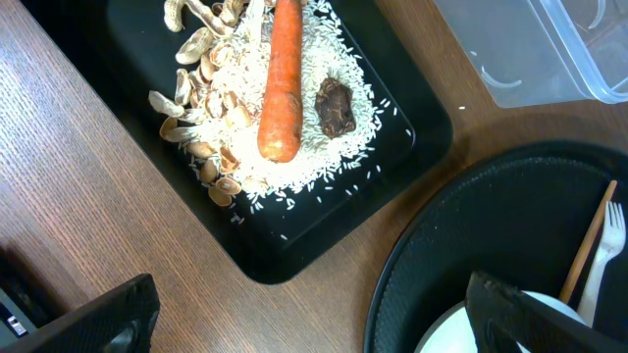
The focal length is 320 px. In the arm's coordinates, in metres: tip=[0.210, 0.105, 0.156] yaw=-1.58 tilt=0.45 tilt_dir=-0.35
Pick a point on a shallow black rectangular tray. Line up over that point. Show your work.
Shallow black rectangular tray: pixel (324, 225)
Where the gripper would land: (280, 211)
Offset right in the image ~ 0.035 m
Offset up in the image ~ -0.011 m
Image right, in the arm's axes = (cos(yaw), sin(yaw)) = (cos(-1.58), sin(-1.58)) = (-0.009, -1.000)
Image up, in the arm's axes = (-sin(yaw), cos(yaw)) = (1.000, -0.009)
Move = offset right * image right + offset up * image up = 0.035 * (-0.009, -1.000) + (-0.011) * (1.000, -0.009) = (-0.011, -0.035) m
Target = tip + move = (0.210, 0.105) + (-0.011, -0.035) = (0.199, 0.070) m
Distance to move = sqrt((-0.011)**2 + (-0.035)**2) = 0.037 m
Already lined up (within 0.02 m)? 0.037 >= 0.02, so no
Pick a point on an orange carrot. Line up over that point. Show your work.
Orange carrot: pixel (282, 78)
Where the gripper would land: (280, 211)
Offset right in the image ~ -0.002 m
Offset up in the image ~ 0.100 m
Image right, in the arm's axes = (cos(yaw), sin(yaw)) = (cos(-1.58), sin(-1.58)) = (-0.009, -1.000)
Image up, in the arm's axes = (-sin(yaw), cos(yaw)) = (1.000, -0.009)
Move = offset right * image right + offset up * image up = -0.002 * (-0.009, -1.000) + 0.100 * (1.000, -0.009) = (0.100, 0.001) m
Target = tip + move = (0.210, 0.105) + (0.100, 0.001) = (0.310, 0.106) m
Distance to move = sqrt(0.100**2 + 0.001**2) = 0.100 m
Already lined up (within 0.02 m)? 0.100 >= 0.02, so no
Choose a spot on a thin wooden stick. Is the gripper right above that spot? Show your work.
Thin wooden stick: pixel (581, 255)
Where the gripper would land: (280, 211)
Offset right in the image ~ 0.292 m
Offset up in the image ~ -0.046 m
Image right, in the arm's axes = (cos(yaw), sin(yaw)) = (cos(-1.58), sin(-1.58)) = (-0.009, -1.000)
Image up, in the arm's axes = (-sin(yaw), cos(yaw)) = (1.000, -0.009)
Move = offset right * image right + offset up * image up = 0.292 * (-0.009, -1.000) + (-0.046) * (1.000, -0.009) = (-0.049, -0.292) m
Target = tip + move = (0.210, 0.105) + (-0.049, -0.292) = (0.161, -0.187) m
Distance to move = sqrt((-0.049)**2 + (-0.292)**2) = 0.296 m
Lined up (within 0.02 m)? 0.296 >= 0.02, so no
